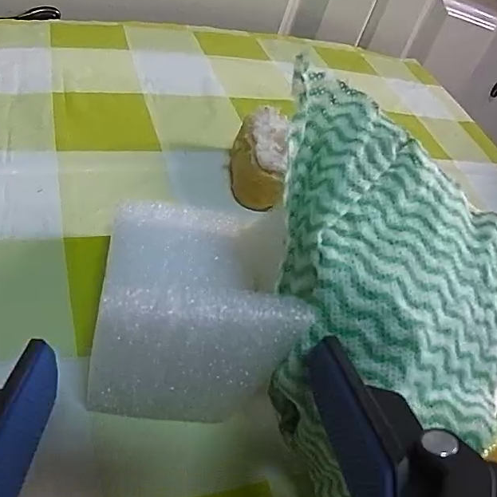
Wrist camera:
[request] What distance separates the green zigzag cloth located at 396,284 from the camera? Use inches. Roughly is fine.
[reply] about 5 inches
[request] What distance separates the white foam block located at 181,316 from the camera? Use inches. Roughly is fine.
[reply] about 5 inches
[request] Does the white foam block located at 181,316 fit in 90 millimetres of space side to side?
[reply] yes
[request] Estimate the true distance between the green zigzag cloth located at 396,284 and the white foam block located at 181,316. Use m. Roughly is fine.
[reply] about 0.06 metres
